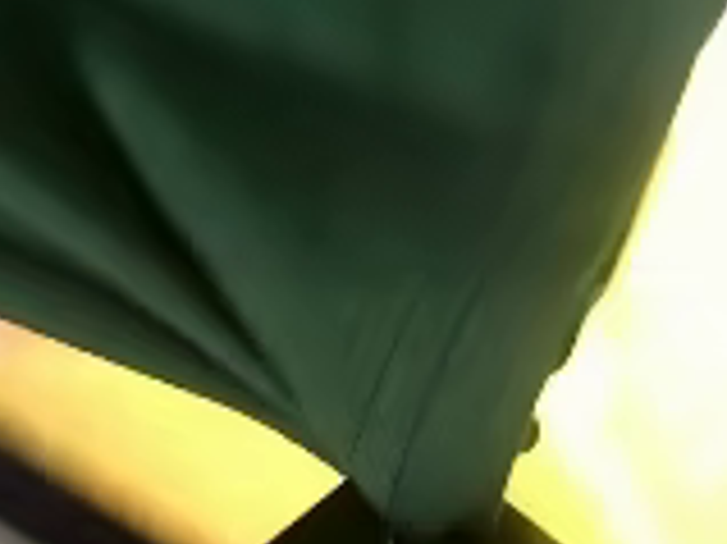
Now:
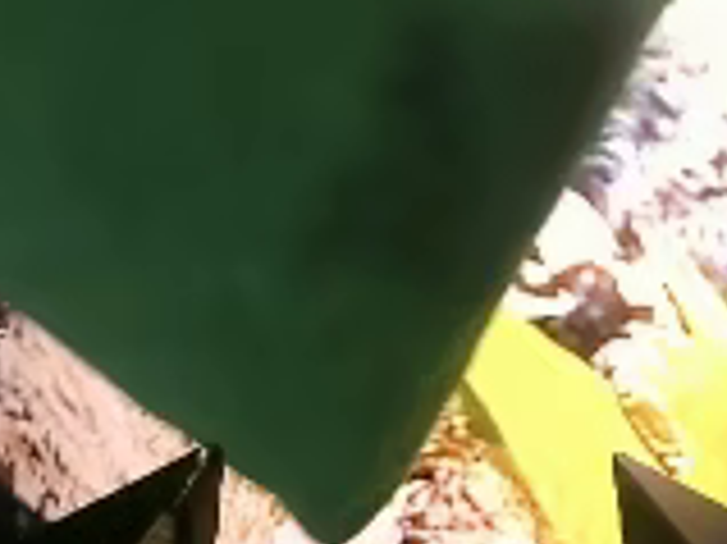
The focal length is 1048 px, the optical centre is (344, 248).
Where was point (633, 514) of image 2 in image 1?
on the gripper
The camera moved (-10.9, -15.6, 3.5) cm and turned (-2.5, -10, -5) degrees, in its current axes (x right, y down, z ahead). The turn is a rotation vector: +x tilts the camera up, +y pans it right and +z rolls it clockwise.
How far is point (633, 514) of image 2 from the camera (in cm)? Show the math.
In image 1: it moves with the camera, so can't triangulate
Depth: about 15.2 cm
